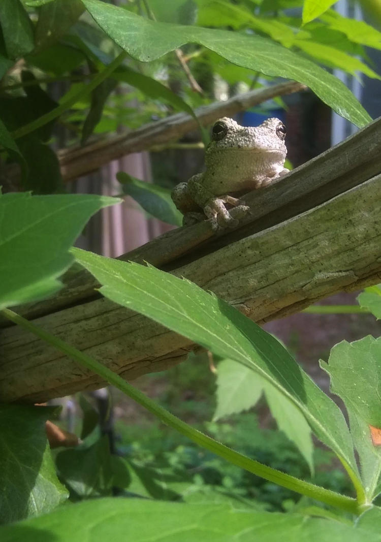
Judging from the image, how far is the green stem @ (70,99) from the green leaf @ (221,338)? Tell me briefly.
Answer: 4.8 inches or so.
How far are point (193,258) and point (221,232) from each other? Tell me briefly.
Answer: Close to 0.5 inches.
Would you say the green stem @ (70,99) is behind the green leaf @ (221,338), depth-wise, from the camera's view? Write 1 for yes and 0 for no.
Answer: 1
Estimate the distance between the camera and point (39,245). Tell me briefly.
Answer: The camera is 6.3 inches from point (39,245).
camera to point (193,258) distance pls
Tell me briefly.
Answer: Looks like 9.4 inches.
How far is point (122,340) from me, looking through this camera? Tell me briefly.
Answer: 9.0 inches or so.
Now find how far point (39,245) is from point (122,340). Tell me briefly.
Answer: Somewhere around 2.9 inches.
